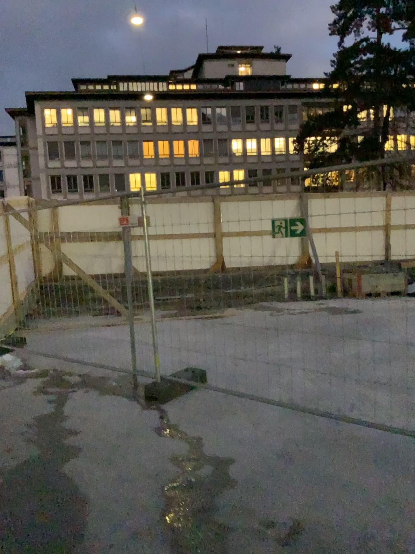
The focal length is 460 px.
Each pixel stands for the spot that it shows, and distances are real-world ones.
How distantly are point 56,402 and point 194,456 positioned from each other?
1710 millimetres

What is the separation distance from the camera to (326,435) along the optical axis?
340 cm

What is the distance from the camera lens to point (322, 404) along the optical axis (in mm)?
3805

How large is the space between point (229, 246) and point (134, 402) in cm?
167

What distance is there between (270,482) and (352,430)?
37.9 inches

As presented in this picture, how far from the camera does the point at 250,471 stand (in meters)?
2.91

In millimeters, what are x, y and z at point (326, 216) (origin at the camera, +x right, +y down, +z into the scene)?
(847, -385, 3238)

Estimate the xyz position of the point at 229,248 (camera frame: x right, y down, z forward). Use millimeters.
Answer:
(189, -185, 3848)

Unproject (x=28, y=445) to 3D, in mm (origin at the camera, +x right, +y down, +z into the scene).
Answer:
(-1329, 1301, 3410)

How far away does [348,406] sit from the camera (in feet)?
12.1

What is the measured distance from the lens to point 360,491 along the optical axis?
2660 millimetres

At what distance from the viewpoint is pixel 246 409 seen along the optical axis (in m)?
3.92

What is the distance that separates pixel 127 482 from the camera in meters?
2.85

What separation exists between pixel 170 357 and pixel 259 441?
1456 mm

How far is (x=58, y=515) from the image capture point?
2.55 m

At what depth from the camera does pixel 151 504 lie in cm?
261

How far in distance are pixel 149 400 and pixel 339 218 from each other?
2.35 metres
